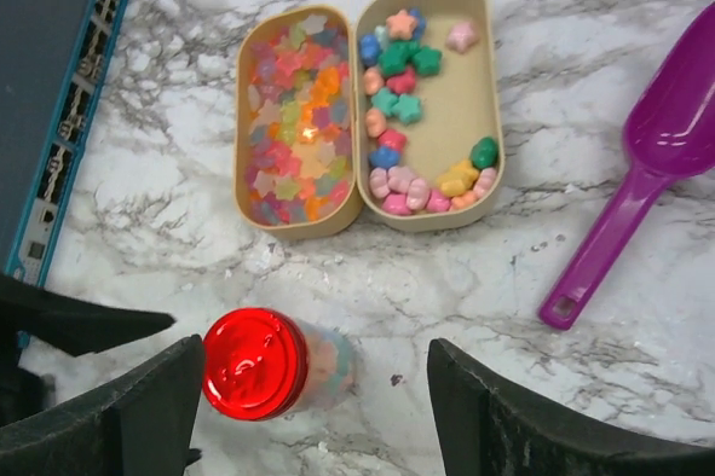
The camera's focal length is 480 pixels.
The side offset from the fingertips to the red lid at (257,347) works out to 3.5 cm left.
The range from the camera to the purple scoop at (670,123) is 29.6 cm.
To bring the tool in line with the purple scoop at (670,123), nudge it right.
